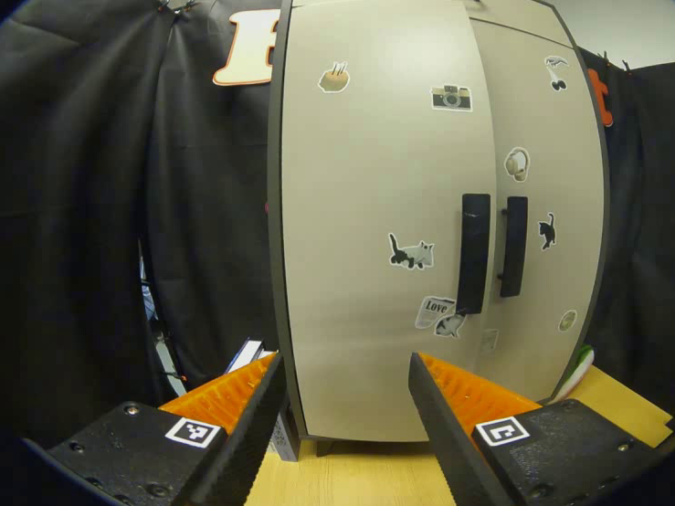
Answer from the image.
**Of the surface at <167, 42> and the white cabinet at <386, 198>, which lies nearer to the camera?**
The white cabinet at <386, 198> is closer to the camera.

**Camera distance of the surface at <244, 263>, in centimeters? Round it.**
Looks like 72cm.

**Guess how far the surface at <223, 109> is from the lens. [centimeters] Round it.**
The depth is 61cm.

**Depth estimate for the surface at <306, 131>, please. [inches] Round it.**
12in.

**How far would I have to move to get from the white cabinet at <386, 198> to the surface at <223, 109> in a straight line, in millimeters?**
Somewhere around 558mm.

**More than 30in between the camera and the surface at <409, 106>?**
nope

